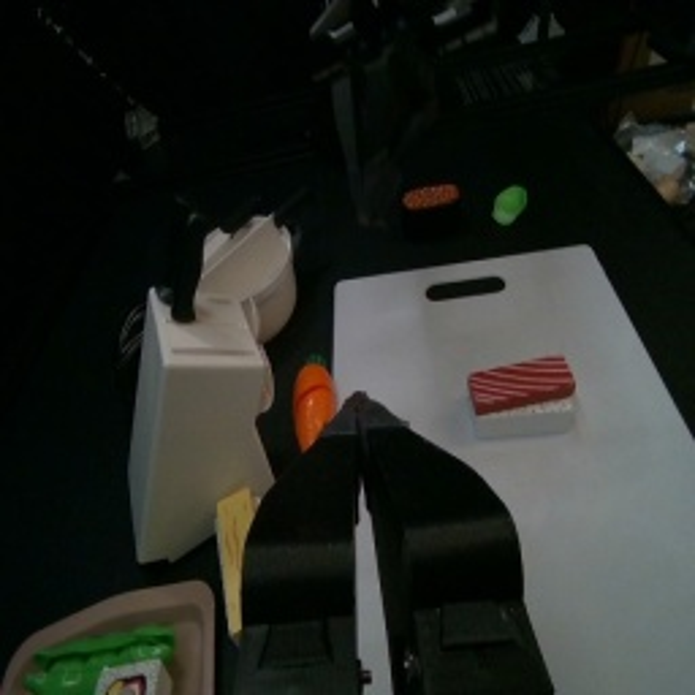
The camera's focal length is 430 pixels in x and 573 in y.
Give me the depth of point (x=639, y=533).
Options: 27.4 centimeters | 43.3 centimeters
27.4 centimeters
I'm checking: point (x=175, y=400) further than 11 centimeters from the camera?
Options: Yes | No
Yes
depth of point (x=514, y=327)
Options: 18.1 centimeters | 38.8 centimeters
38.8 centimeters
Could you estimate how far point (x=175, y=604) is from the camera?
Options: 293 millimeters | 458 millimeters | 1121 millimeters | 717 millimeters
293 millimeters
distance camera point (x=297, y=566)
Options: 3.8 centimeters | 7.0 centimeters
7.0 centimeters
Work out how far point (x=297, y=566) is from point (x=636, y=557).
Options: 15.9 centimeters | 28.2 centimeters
28.2 centimeters
